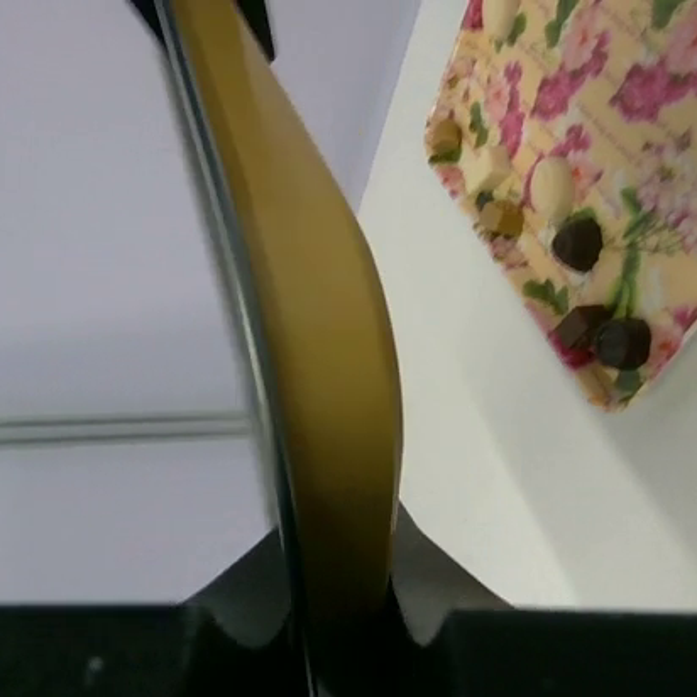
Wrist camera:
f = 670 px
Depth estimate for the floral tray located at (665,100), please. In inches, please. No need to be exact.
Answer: 12 inches
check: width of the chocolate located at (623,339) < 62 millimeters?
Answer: yes
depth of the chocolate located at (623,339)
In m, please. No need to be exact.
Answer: 0.33 meters
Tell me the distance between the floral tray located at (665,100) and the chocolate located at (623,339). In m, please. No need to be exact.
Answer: 0.12 meters
